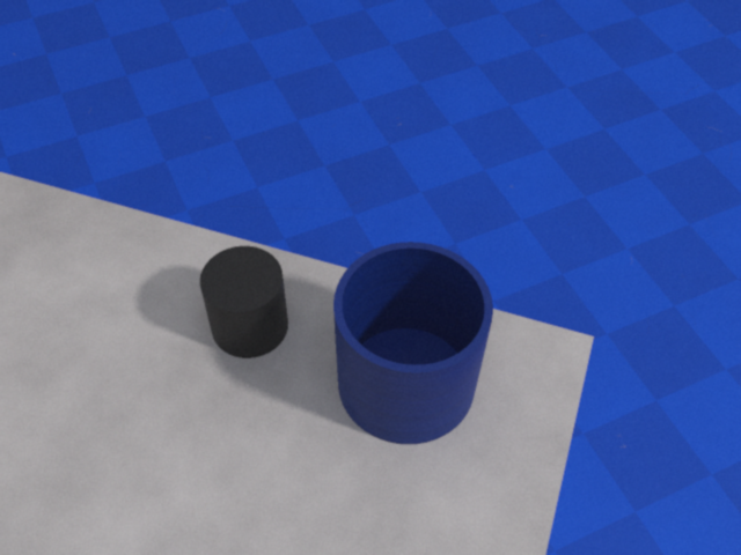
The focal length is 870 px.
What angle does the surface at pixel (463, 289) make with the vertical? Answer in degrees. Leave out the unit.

0

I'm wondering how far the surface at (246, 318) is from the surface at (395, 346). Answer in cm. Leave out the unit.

7.5

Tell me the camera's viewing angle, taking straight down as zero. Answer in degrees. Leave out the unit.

37

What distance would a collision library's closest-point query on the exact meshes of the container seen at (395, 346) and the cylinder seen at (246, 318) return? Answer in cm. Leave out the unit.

3.1

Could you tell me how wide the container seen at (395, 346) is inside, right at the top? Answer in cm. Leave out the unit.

5.9

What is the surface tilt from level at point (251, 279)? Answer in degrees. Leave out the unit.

0

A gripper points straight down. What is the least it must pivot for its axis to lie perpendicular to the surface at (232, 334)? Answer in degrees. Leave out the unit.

90

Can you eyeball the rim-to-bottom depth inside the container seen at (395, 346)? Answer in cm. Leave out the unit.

6.2

